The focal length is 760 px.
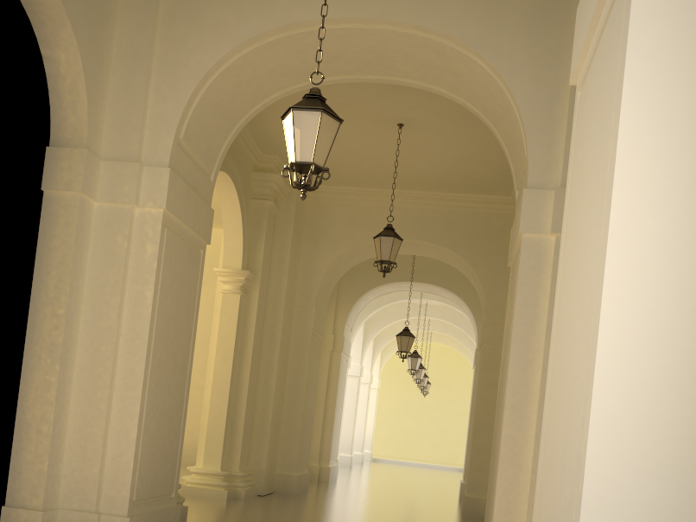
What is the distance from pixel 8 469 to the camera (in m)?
7.10

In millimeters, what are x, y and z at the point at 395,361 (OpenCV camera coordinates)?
(2653, 5621, 42327)

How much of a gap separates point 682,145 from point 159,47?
21.6ft

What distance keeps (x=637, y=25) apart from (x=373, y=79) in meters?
6.58

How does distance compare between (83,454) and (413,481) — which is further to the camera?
(413,481)

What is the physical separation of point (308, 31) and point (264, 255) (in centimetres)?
699

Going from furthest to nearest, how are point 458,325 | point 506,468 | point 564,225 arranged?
point 458,325
point 506,468
point 564,225

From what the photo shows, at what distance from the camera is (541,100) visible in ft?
25.1

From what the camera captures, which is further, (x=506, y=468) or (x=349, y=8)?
(x=349, y=8)

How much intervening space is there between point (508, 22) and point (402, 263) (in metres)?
13.1

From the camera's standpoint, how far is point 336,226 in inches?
652

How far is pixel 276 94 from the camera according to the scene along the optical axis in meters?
9.46

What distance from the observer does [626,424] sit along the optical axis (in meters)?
2.62

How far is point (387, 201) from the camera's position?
54.0 ft

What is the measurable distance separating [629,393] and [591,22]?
1954 millimetres

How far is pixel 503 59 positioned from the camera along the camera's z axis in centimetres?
780

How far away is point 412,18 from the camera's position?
802cm

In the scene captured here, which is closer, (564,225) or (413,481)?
(564,225)

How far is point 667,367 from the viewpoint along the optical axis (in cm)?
265

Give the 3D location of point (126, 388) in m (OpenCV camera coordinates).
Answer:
(-2.26, 1.28, 7.56)

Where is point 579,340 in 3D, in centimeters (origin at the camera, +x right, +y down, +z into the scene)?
(95, 33, 310)

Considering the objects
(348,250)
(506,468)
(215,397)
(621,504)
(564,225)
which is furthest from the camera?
(348,250)

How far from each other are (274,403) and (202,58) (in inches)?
327
